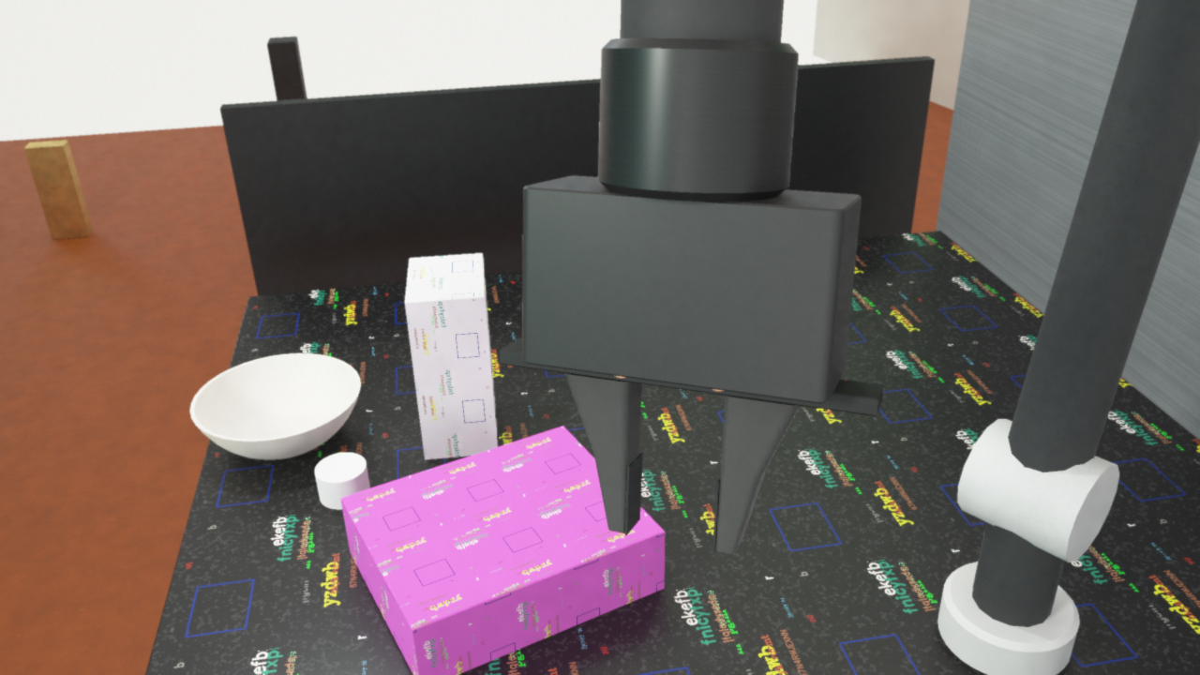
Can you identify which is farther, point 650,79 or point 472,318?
point 472,318

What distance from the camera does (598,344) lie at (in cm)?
33.8

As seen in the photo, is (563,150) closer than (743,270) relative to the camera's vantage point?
No

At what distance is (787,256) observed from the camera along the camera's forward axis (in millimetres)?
309

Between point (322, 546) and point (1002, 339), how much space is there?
2.380ft

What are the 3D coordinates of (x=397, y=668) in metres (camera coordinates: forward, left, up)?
(0.698, 0.139, -0.228)

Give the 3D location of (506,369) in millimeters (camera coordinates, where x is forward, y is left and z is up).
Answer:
(1050, 97, -34)

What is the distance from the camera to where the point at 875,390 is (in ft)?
1.09

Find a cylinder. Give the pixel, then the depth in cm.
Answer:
[340, 478], 84.3 cm

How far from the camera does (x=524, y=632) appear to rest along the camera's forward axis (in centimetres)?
70.6

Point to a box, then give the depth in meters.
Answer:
[497, 552], 0.717 meters

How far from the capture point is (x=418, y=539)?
0.73 metres

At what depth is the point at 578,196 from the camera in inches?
12.94

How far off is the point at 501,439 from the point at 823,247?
66.6 cm

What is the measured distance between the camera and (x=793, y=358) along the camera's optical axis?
315mm

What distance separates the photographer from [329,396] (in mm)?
979

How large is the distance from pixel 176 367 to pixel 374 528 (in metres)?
2.47

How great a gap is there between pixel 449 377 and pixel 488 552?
203 mm

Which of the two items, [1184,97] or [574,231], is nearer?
[574,231]
